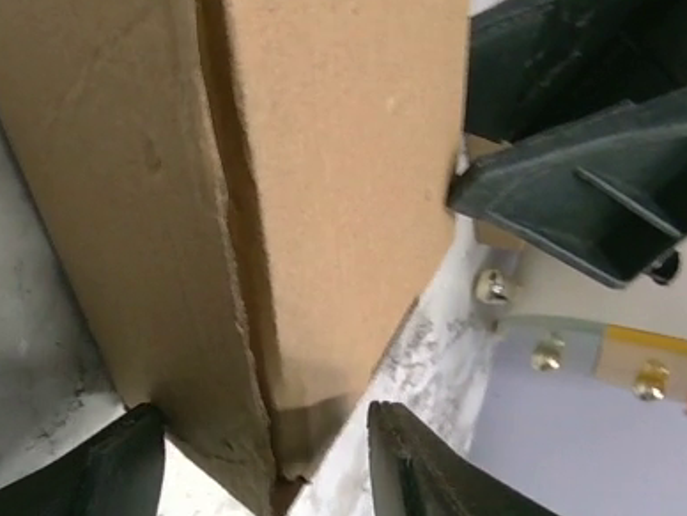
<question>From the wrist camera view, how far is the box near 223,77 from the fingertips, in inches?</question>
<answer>3</answer>
